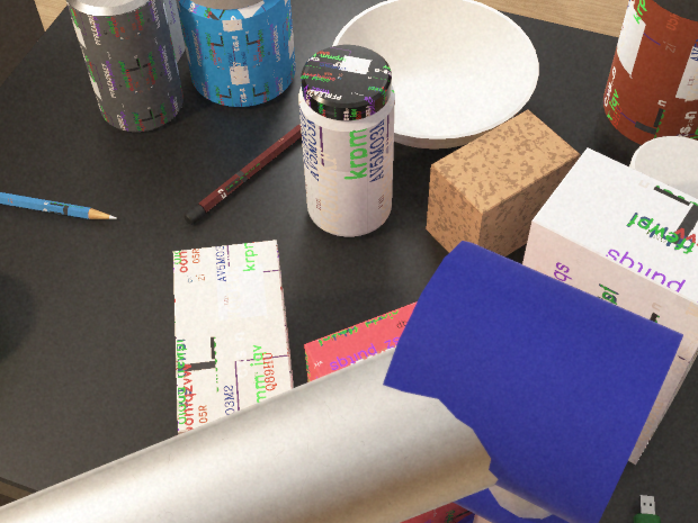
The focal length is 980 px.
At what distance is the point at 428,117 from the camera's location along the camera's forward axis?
2.517 feet

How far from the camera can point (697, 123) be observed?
2.206 ft

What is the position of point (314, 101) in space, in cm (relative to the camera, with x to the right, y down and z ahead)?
(-2.1, -9.8, 60.4)

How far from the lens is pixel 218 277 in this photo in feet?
1.939

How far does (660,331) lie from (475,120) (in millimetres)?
548

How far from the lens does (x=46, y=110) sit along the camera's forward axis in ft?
2.571

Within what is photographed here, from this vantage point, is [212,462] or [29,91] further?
[29,91]

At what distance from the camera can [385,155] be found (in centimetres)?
64.7

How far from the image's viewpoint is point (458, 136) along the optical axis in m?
0.695

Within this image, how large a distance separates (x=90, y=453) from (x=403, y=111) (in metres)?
0.351

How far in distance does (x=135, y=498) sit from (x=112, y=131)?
571mm

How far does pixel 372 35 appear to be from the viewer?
0.784 meters

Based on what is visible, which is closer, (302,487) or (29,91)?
(302,487)

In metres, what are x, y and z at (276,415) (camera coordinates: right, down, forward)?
(-0.018, 0.038, 0.241)

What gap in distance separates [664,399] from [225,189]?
1.138 feet

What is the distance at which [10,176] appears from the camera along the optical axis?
2.440ft

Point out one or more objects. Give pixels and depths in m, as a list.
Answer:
- box (497, 185): 0.638 m
- pencil (242, 176): 0.728 m
